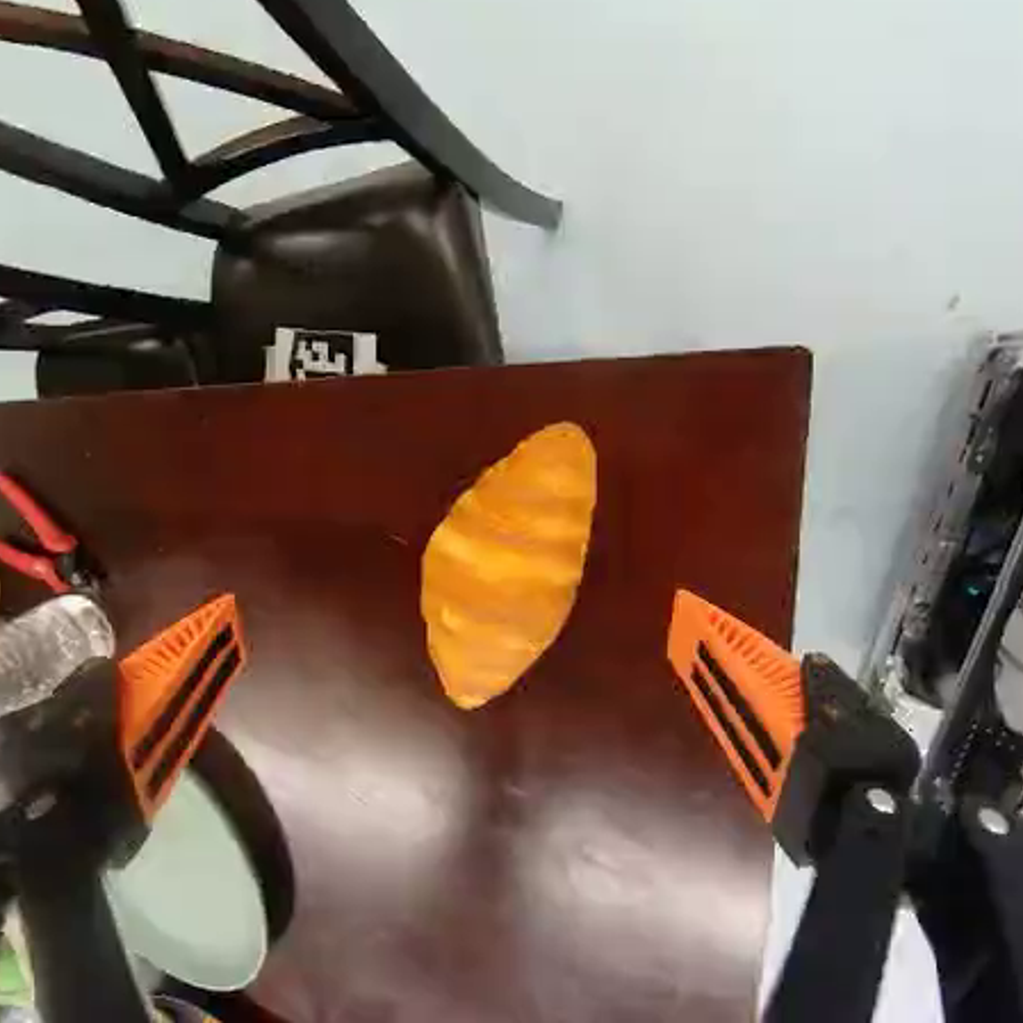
What depth would a depth sensor at the camera report for the ridged golden croissant? Answer in a sentence. -> The ridged golden croissant sits 214 mm from the camera.
How long is the ridged golden croissant in actual size? Answer in a sentence. -> Judging from the image, the ridged golden croissant is about 130 mm long.
Please check if the ridged golden croissant's width goes beyond 40 mm. Write 1 for yes and 0 for no. -> 1
